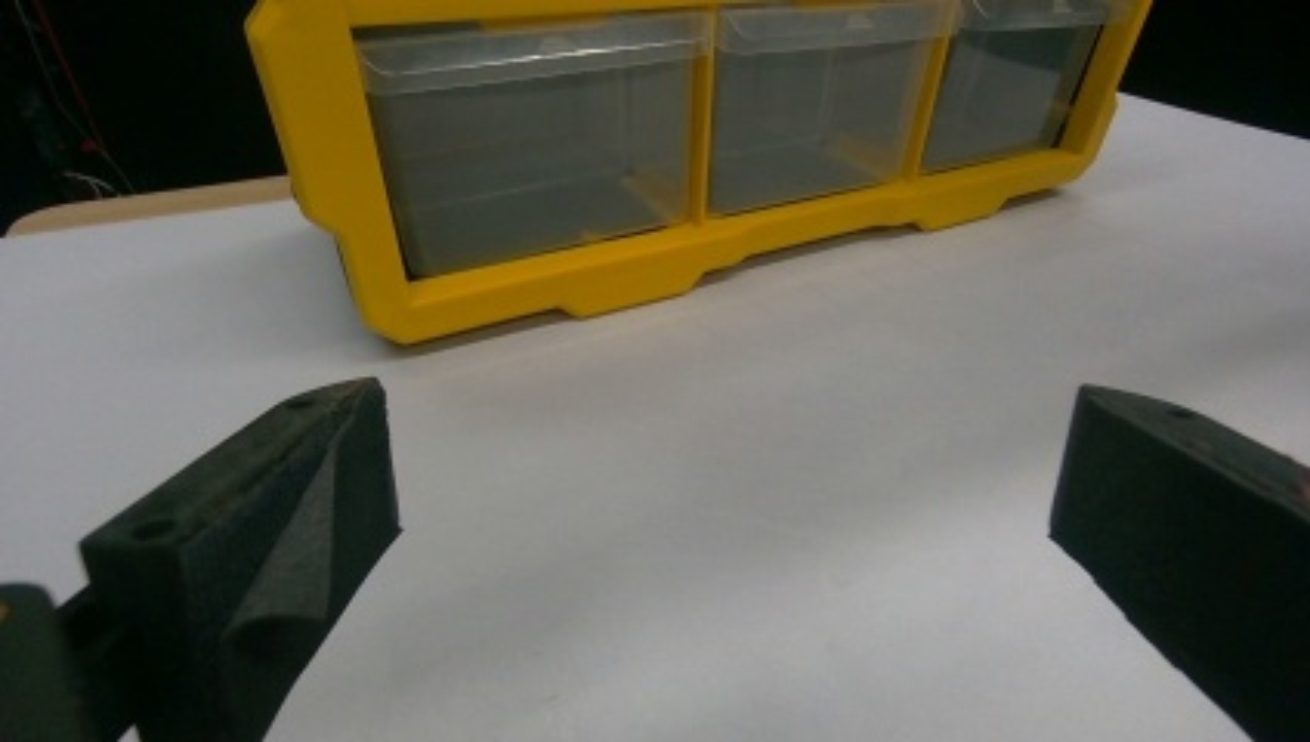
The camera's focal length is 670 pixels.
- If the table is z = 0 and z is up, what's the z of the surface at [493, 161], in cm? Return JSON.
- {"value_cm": 6.4}
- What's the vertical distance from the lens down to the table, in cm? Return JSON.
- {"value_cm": 14.3}
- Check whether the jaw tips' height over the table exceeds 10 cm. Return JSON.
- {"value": false}
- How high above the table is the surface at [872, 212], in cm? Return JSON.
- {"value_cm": 1.8}
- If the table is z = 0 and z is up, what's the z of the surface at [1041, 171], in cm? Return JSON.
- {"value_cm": 2.2}
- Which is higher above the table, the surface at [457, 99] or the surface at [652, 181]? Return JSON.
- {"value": "surface at [457, 99]"}
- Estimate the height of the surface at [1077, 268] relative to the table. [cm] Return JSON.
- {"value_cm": 0.0}
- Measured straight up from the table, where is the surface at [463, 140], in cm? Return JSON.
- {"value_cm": 7.3}
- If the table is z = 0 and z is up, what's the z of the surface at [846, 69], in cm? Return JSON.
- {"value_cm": 8.2}
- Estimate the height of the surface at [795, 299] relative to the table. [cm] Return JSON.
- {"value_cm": 0.0}
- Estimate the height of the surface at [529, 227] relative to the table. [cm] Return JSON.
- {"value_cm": 3.7}
